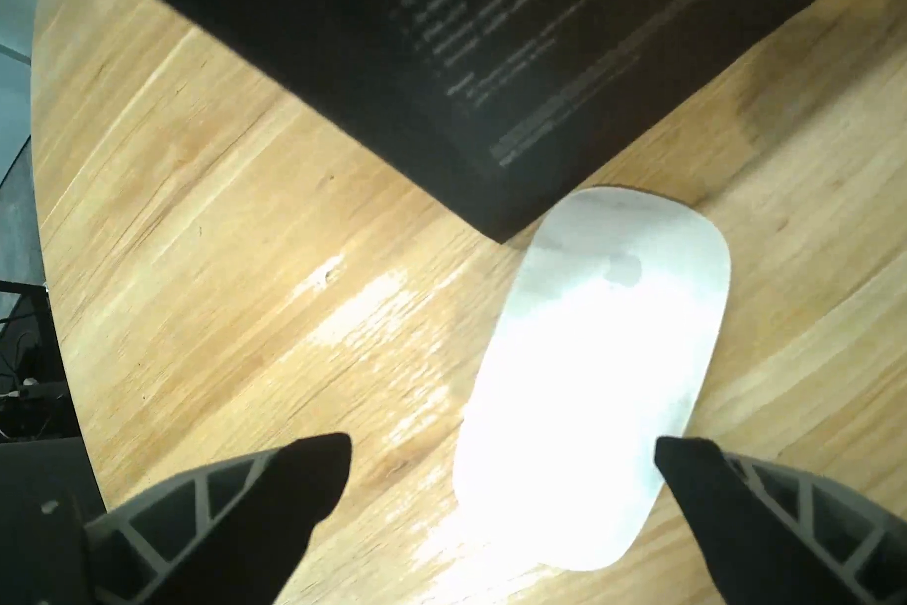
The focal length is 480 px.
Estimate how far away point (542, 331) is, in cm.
13.3
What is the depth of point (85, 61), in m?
0.24
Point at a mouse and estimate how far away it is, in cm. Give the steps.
Location: (592, 382)
Endpoints: (524, 546), (661, 196)
Span in pixels = sqrt((661 - 524)^2 + (546 - 196)^2) = 376 px
Physical span: about 11.0 cm
Distance = focal length * physical span / span in pixels = 480 * 11.0 / 376 = 14.0 cm
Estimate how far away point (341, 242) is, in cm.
17.3
